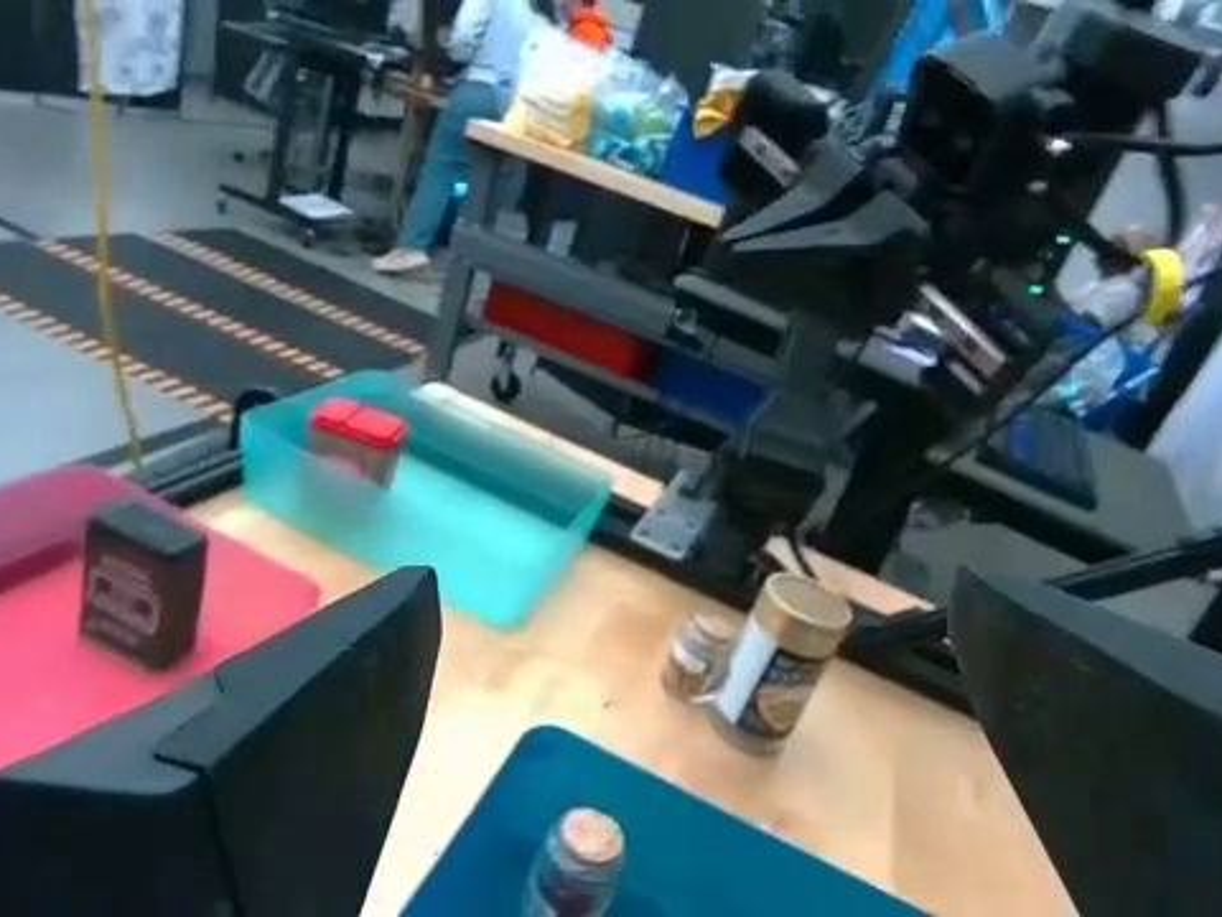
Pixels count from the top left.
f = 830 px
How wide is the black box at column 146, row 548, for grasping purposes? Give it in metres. 0.062
